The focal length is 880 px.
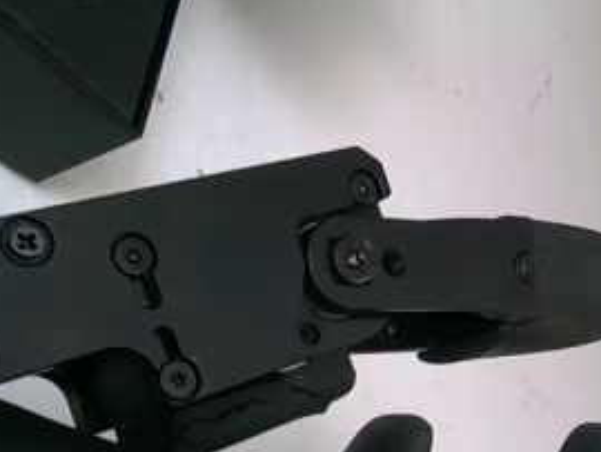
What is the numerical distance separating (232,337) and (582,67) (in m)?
0.673

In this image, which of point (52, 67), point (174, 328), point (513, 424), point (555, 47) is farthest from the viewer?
point (555, 47)

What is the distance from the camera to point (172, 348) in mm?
84

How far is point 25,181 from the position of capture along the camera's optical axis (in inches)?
8.99

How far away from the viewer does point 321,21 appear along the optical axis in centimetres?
37.6

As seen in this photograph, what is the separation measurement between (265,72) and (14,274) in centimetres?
26.2

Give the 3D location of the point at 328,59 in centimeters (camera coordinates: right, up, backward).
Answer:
(1.2, 6.7, -37.2)

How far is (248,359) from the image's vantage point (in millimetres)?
86

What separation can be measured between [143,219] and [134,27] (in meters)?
0.144

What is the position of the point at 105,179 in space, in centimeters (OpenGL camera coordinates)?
(-5.2, 1.2, -25.0)

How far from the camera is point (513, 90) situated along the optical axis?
1.816ft

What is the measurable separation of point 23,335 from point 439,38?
0.425m

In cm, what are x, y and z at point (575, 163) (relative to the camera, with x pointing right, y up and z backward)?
(19.8, 4.6, -62.3)

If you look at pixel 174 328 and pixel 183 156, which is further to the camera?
pixel 183 156

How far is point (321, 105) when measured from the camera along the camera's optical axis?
356 millimetres

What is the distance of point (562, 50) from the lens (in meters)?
0.665

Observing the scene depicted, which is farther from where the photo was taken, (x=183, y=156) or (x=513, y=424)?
(x=513, y=424)

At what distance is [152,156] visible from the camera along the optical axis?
26.9 cm

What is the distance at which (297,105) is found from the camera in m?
0.342

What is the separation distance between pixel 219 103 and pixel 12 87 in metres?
0.108

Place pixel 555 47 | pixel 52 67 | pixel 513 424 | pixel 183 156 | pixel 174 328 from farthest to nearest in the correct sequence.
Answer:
pixel 555 47
pixel 513 424
pixel 183 156
pixel 52 67
pixel 174 328

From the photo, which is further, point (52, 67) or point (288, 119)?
point (288, 119)
